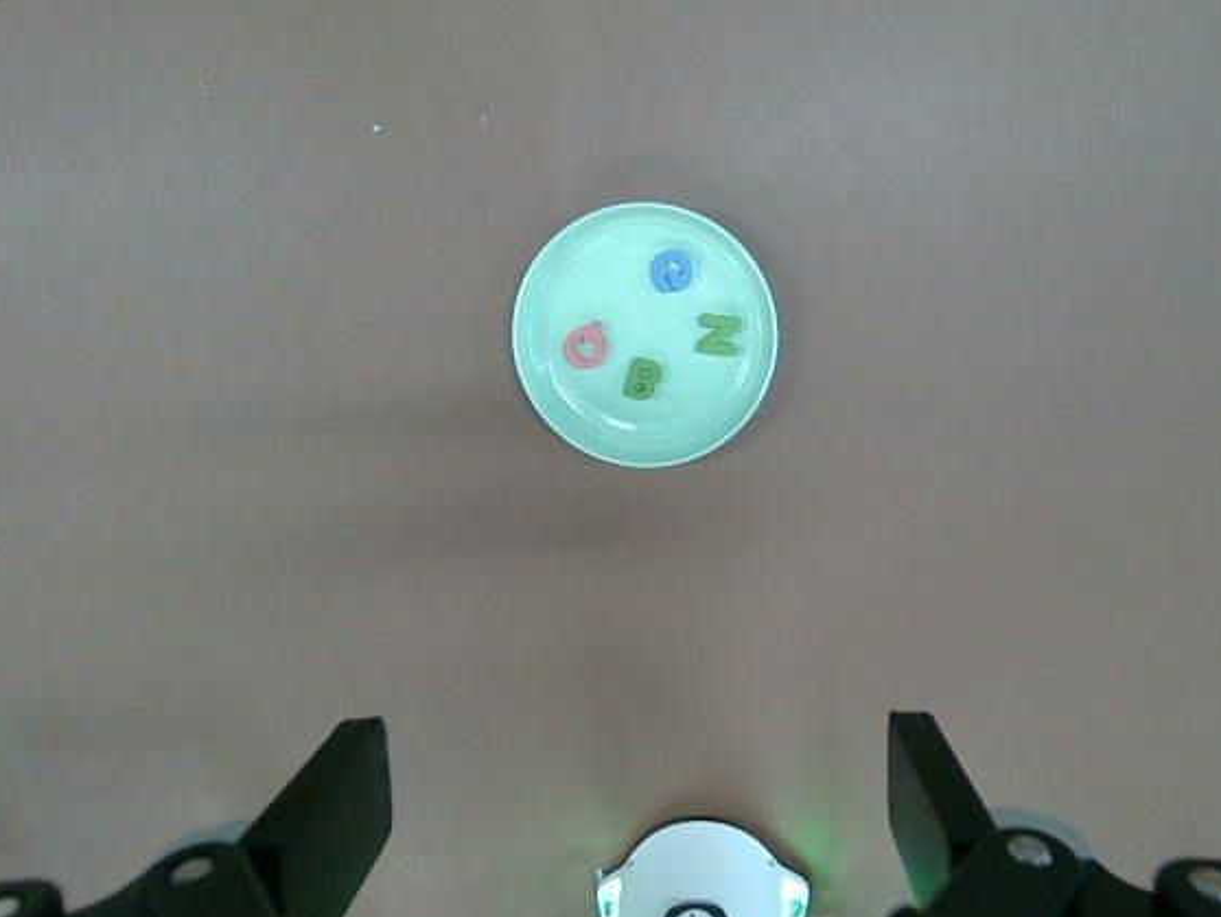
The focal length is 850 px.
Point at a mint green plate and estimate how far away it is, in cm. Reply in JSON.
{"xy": [642, 307], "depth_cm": 64.9}
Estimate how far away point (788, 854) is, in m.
0.749
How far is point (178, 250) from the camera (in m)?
0.657
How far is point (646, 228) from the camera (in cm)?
63.3
